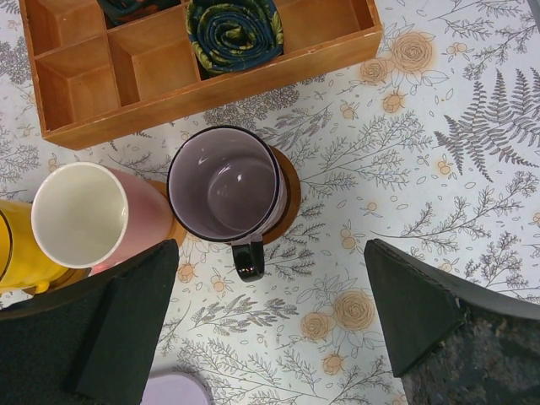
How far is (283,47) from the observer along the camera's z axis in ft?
1.137

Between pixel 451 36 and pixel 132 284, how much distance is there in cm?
37.4

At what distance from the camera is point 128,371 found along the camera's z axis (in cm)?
10.0

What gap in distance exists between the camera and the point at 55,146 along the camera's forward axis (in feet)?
1.248

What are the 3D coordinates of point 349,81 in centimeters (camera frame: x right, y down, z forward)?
(7.9, -12.9, 33.9)

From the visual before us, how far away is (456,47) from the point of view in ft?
1.073

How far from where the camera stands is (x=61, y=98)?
1.190ft

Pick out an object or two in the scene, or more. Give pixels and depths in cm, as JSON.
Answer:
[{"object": "cloth", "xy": [236, 38], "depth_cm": 32.2}, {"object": "pink cup", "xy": [85, 215], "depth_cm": 30.1}, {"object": "purple cup", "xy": [226, 185], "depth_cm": 33.5}]

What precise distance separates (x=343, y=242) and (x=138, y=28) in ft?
0.978

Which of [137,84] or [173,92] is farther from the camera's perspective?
[137,84]

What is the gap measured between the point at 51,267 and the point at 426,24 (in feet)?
1.466

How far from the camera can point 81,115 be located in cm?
37.5

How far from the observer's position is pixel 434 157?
32.1cm

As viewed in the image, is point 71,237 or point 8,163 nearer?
point 71,237

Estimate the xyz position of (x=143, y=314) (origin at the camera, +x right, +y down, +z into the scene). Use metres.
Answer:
(-0.044, 0.036, 0.110)

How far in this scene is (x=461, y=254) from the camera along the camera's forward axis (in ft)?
1.018

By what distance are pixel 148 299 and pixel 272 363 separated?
0.248 m

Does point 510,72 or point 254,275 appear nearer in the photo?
point 254,275
